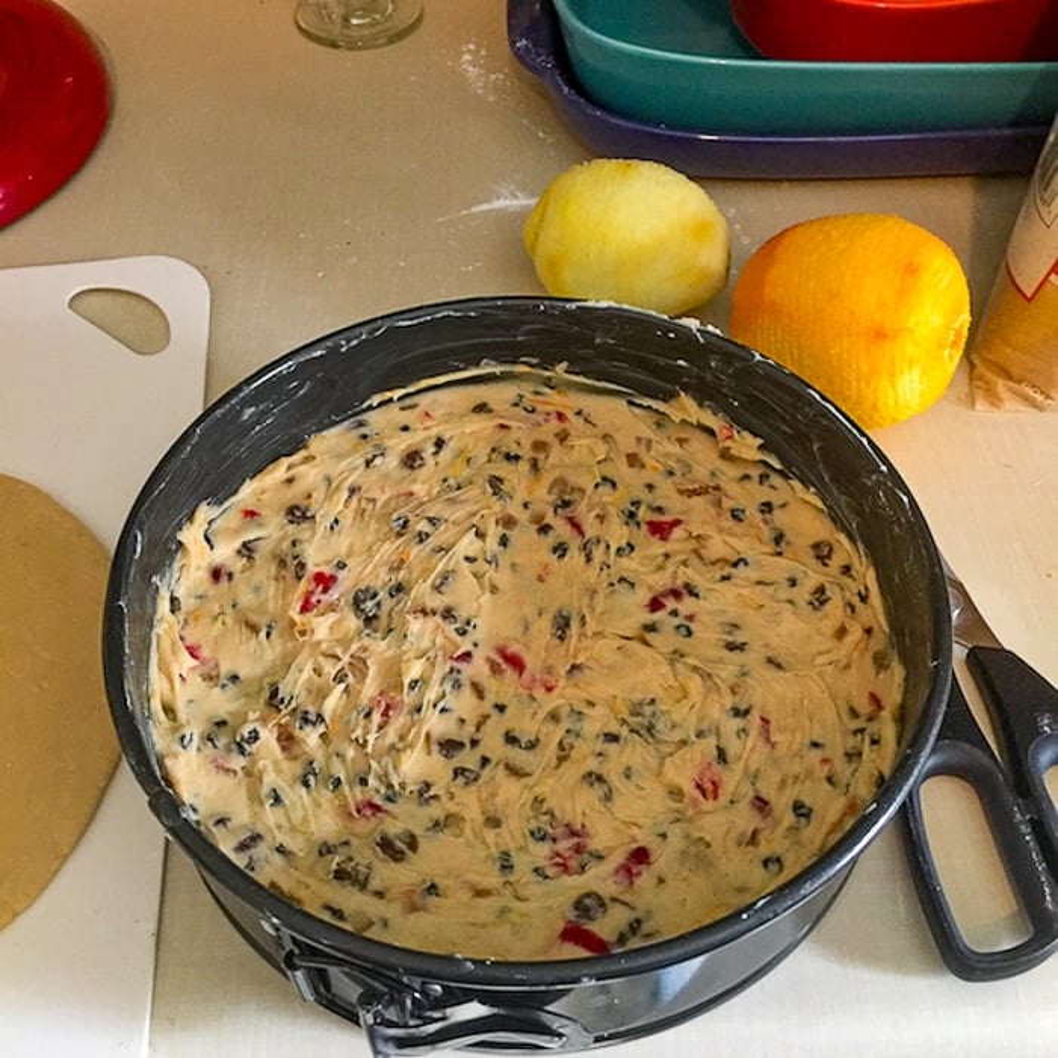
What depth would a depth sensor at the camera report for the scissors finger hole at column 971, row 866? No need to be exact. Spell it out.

Fifty-six centimetres.

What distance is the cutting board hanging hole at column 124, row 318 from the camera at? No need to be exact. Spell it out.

Sixty-nine centimetres.

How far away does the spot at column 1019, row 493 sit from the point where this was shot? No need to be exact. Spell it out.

Sixty-four centimetres.

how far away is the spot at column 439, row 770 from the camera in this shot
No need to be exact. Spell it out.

Fifty-six centimetres.

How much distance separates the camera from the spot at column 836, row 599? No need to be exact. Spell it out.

Fifty-eight centimetres.

